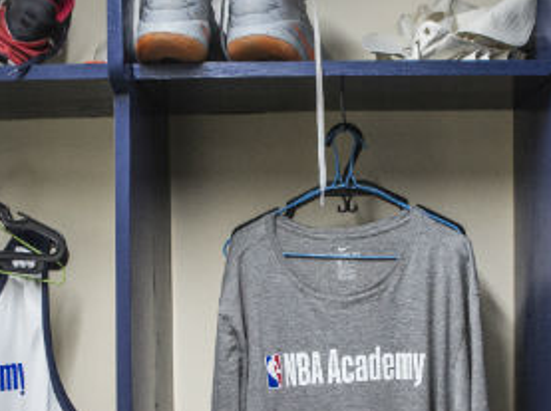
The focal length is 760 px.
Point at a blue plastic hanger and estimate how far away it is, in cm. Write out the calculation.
Location: (347, 195)
Endpoints: (233, 229), (456, 223)
Span in pixels = sqrt((456 - 233)^2 + (229 - 223)^2) = 223 px
Actual span ≈ 41.0 cm
Depth = focal length * actual span / span in pixels = 760 * 41.0 / 223 = 139.7 cm
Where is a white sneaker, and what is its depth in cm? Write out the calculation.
Location: (460, 30)
Endpoints: (363, 44), (536, 16)
Span in pixels = sqrt((536 - 363)^2 + (44 - 16)^2) = 175 px
Actual span ≈ 29.1 cm
Depth = focal length * actual span / span in pixels = 760 * 29.1 / 175 = 126.4 cm
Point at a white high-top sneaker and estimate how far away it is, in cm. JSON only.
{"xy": [174, 0], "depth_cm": 120.2}
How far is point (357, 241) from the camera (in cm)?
133.7
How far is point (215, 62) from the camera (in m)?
1.238
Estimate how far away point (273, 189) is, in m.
1.569
